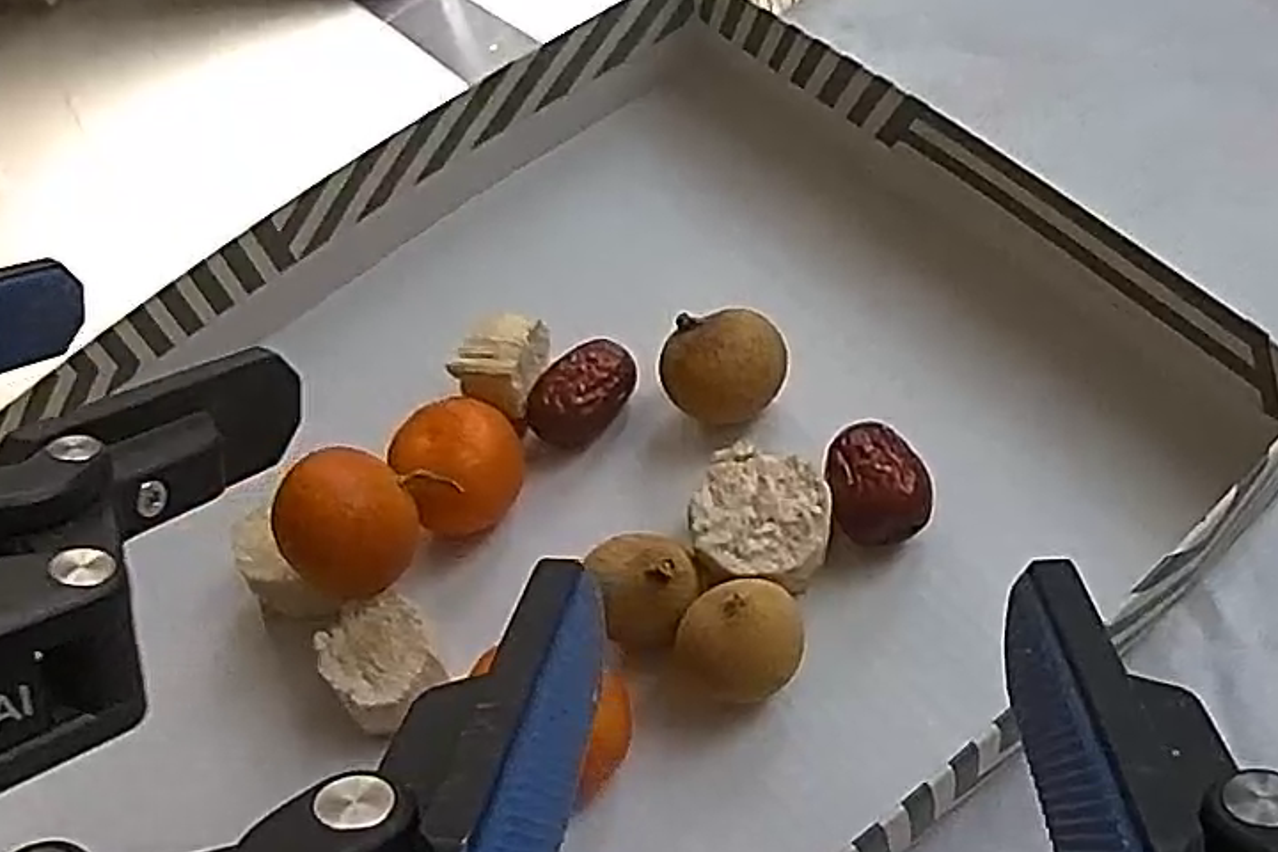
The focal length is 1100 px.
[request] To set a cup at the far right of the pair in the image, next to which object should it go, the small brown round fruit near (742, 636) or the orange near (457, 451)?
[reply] the small brown round fruit
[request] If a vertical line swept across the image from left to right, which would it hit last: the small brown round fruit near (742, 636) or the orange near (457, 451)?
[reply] the small brown round fruit
